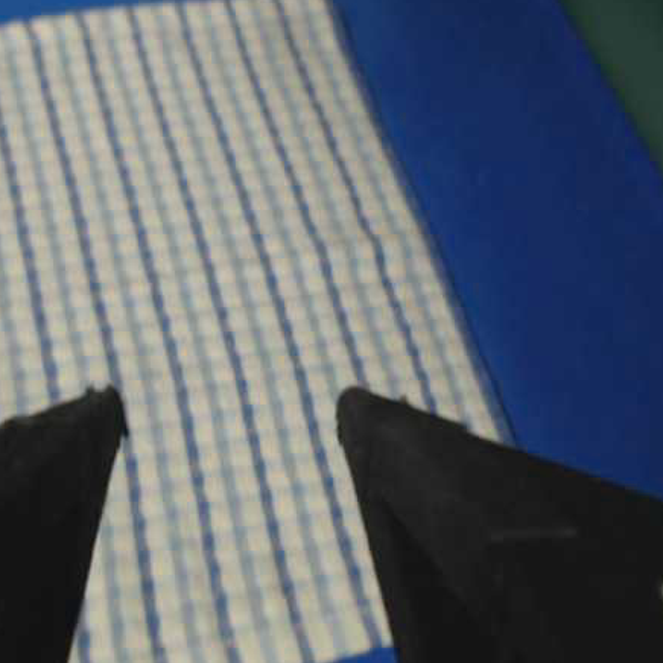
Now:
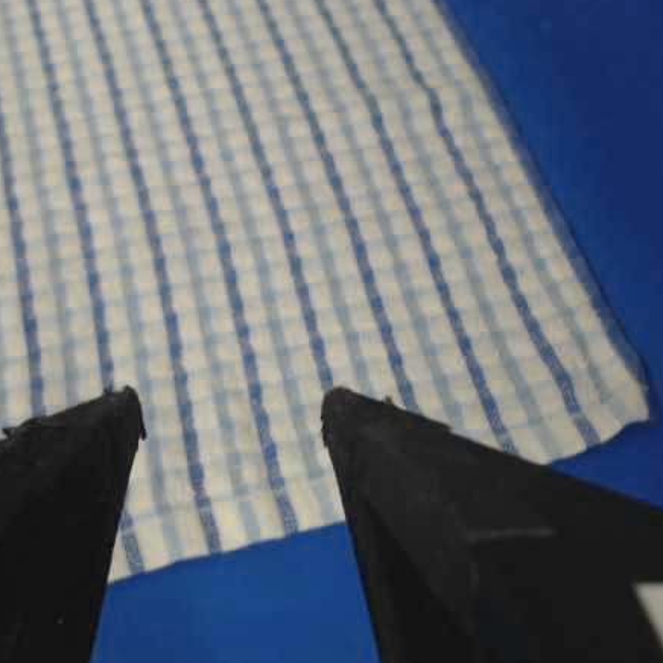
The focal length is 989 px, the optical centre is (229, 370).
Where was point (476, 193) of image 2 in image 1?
[413, 348]
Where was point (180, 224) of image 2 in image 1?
[140, 364]
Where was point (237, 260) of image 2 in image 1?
[194, 405]
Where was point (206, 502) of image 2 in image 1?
[161, 651]
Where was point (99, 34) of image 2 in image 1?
[65, 156]
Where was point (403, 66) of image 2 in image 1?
[351, 210]
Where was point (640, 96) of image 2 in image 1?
[563, 256]
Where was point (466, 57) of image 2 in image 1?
[408, 205]
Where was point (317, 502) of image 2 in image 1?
[262, 652]
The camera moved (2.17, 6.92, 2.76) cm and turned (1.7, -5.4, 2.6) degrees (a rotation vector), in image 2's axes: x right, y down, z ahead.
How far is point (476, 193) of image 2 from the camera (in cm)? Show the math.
Match in image 1: (413, 348)
Lens distortion: small
Corrected for the turn = (413, 348) rotated by (-1.7, 5.4, -2.6) degrees = (511, 367)
Shift in y = 367 - 193 = 174 px
Pixels from centre = 367 - 370 = -3 px
Depth = (focal length * move down - pixels from centre * move ahead) / shift = (989 * 6.92 - (-3) * 2.76) / 174 = (6843.88 - (-8.28)) / 174 = 6852.16 / 174 = 39.4 cm
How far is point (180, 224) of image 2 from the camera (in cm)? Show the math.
Match in image 1: (140, 364)
Lens distortion: small
Corrected for the turn = (140, 364) rotated by (-1.7, 5.4, -2.6) degrees = (234, 395)
Shift in y = 395 - 224 = 171 px
Pixels from centre = 395 - 370 = 25 px
Depth = (focal length * move down - pixels from centre * move ahead) / shift = (989 * 6.92 - 25 * 2.76) / 171 = (6843.88 - 69) / 171 = 6774.88 / 171 = 39.6 cm
